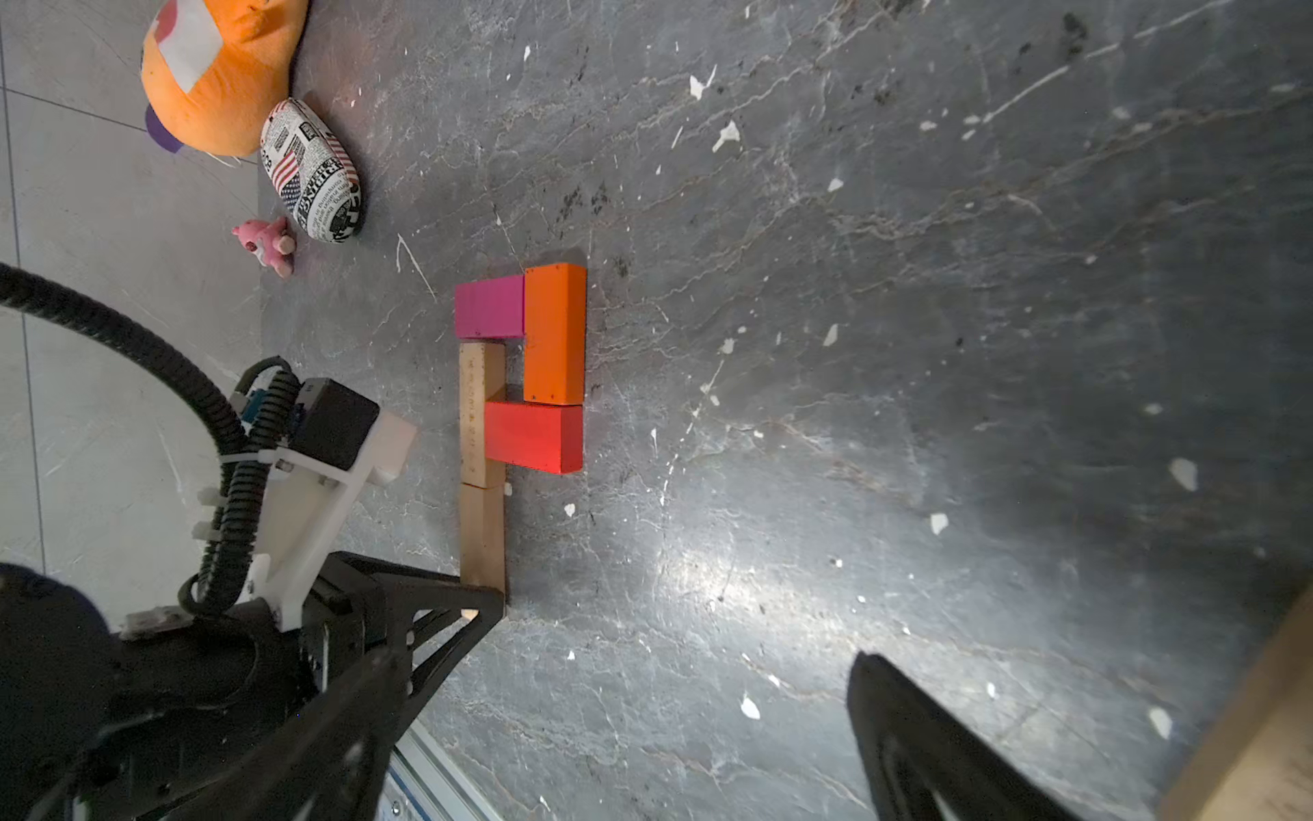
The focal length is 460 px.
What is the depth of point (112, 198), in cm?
49.0
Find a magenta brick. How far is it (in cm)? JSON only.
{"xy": [489, 303], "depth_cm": 24.1}
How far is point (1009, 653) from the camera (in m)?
0.128
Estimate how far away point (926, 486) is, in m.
0.138
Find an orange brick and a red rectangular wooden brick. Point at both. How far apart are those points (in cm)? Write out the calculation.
Orange brick: pixel (554, 283), depth ≈ 21.1 cm
Red rectangular wooden brick: pixel (531, 434), depth ≈ 22.6 cm
Difference across the image ≈ 6.7 cm
Depth difference = 22.6 − 21.1 = 1.5 cm
Distance = √(difference across the image² + depth difference²) = √(6.7² + 1.5²) = 6.9 cm
